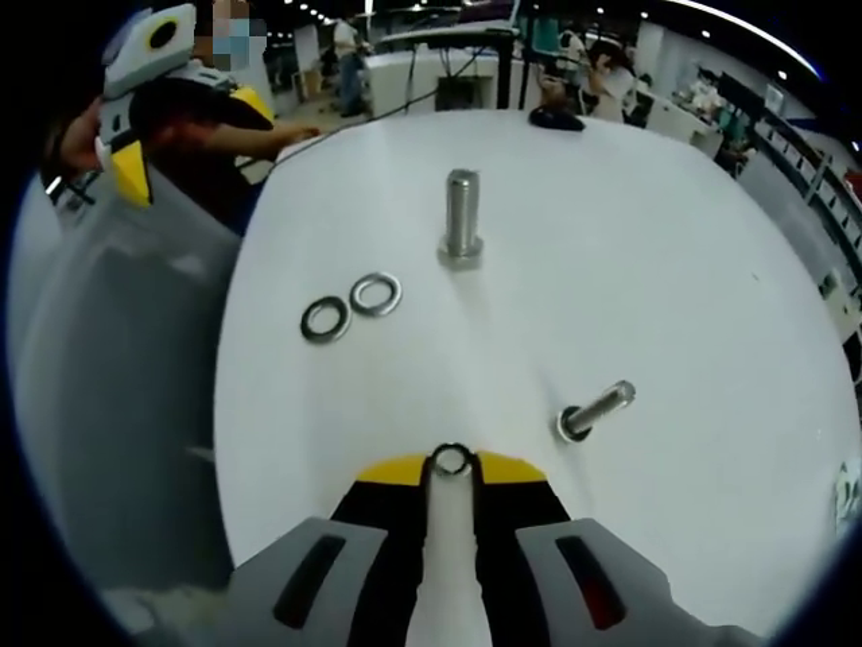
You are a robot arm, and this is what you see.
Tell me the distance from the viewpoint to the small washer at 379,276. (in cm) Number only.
19.4
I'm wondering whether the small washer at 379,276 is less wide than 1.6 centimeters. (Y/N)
N.
